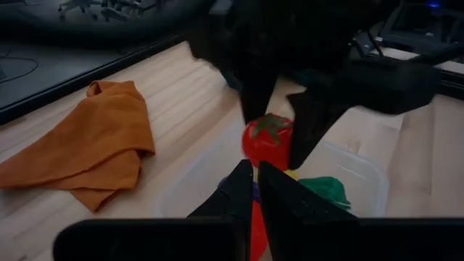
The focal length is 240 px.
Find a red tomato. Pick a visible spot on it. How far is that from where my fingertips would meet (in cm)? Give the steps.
Where the fingertips would meet: pixel (255, 173), depth ≈ 11.0 cm
Red tomato: pixel (266, 137), depth ≈ 20.1 cm
Forward = object depth - fingertip depth = 20.1 - 11.0 = 9.1 cm
Right of the fingertips ≈ 1.8 cm
Down from the fingertips ≈ -1.5 cm
Straight-line distance = √(forward² + right² + down²) = √(9.1² + 1.8² + (-1.5)²) = 9.4 cm
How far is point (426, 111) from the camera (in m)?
0.422
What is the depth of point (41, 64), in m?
2.430
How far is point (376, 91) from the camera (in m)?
0.113
